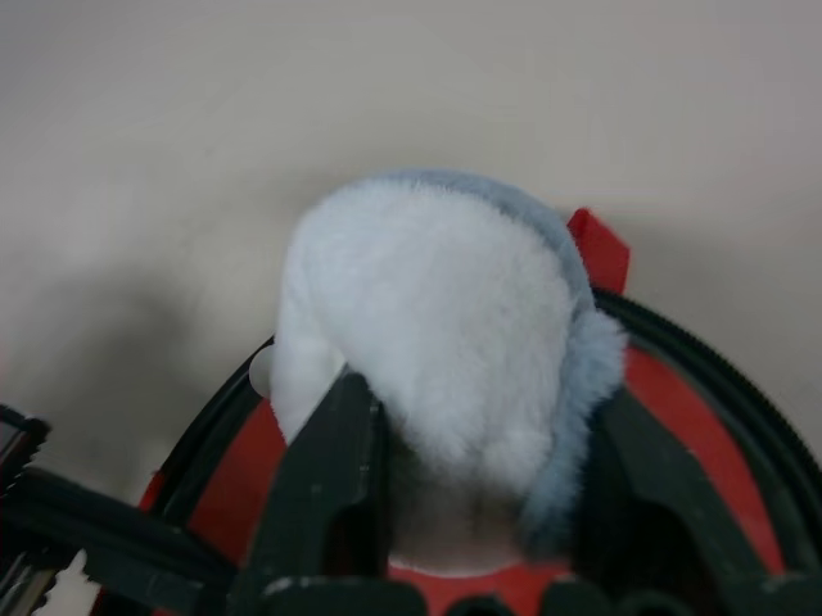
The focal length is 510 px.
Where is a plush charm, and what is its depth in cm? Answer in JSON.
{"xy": [434, 282], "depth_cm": 7.3}
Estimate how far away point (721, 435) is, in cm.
11.4
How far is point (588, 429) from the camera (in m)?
0.070
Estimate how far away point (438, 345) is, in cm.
6.9
